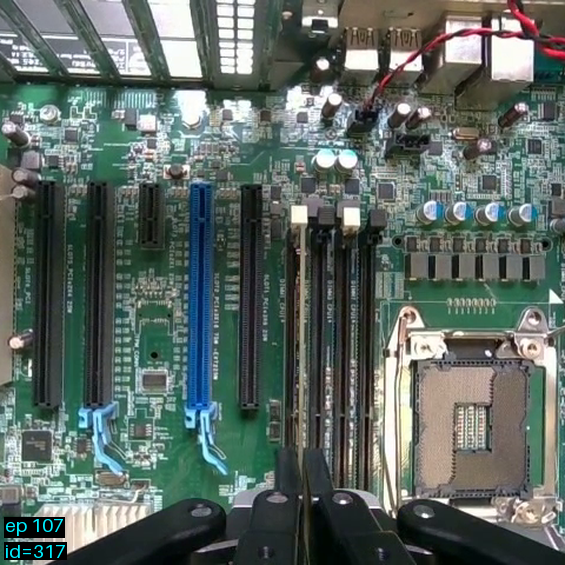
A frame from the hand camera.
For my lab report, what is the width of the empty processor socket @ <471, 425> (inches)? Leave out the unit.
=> 1.9
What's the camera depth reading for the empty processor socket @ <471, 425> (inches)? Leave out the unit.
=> 7.8
